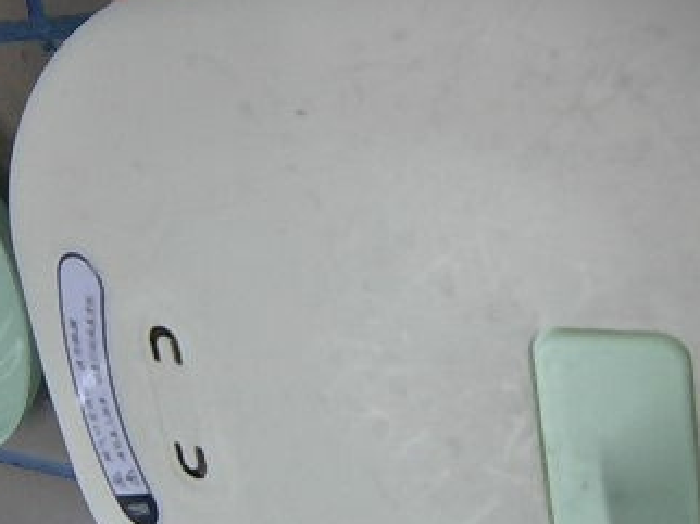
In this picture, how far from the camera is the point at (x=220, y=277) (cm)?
around 19.0 cm
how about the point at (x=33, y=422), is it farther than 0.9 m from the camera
no
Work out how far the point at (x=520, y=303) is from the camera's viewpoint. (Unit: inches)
around 6.2 in
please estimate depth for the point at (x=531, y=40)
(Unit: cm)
around 14.8 cm
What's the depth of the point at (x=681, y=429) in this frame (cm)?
around 15.0 cm
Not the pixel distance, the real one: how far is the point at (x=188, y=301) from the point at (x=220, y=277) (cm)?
around 1.1 cm
